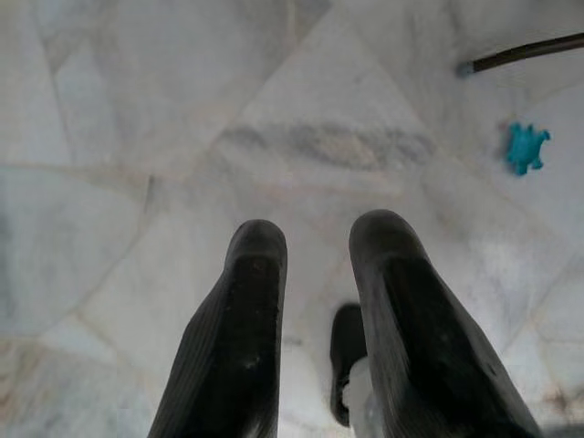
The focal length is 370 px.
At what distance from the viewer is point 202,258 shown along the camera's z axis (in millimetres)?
652

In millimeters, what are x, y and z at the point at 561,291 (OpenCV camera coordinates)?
(464, 123, 638)

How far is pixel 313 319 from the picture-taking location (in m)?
0.637

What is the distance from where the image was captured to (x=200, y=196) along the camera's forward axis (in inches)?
26.02

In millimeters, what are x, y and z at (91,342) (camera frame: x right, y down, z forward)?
(-355, 213, 642)

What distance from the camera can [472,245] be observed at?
2.113ft

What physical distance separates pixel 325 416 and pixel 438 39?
702 millimetres

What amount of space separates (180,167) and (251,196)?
0.462 feet

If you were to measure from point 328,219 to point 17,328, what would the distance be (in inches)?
22.78

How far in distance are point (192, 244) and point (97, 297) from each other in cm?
19.2

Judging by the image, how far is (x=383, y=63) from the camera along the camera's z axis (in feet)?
2.212

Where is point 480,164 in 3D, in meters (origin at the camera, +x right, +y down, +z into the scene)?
(0.329, -0.100, 0.653)

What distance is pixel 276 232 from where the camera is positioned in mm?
97

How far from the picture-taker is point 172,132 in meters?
0.673

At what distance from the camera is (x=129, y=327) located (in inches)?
25.34

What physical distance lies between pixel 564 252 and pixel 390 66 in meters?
0.452

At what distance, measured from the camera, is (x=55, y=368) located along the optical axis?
2.097 ft

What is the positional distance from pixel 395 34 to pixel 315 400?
0.671m
